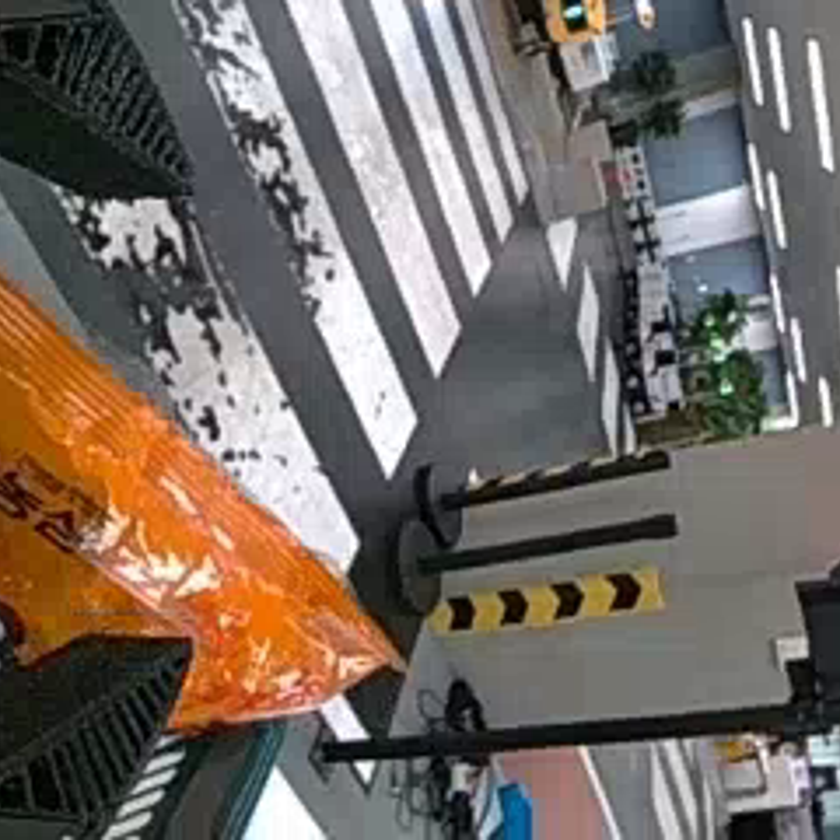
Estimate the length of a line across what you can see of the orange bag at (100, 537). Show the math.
Actual size ≈ 5.9 cm
Endpoints: (21, 628), (185, 441)
Size in the image = √((185 − 21)² + (628 − 441)²) = 249 px
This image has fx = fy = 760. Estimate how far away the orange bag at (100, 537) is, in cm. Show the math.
Depth = focal length × actual size / size in the image = 760 × 5.9 / 249 = 18.0 cm
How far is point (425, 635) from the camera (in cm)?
256.7
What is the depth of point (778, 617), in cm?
235.8
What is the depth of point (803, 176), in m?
8.922
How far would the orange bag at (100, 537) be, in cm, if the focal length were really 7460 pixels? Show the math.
Depth = focal length × actual size / size in the image = 7460 × 5.9 / 249 = 176.8 cm
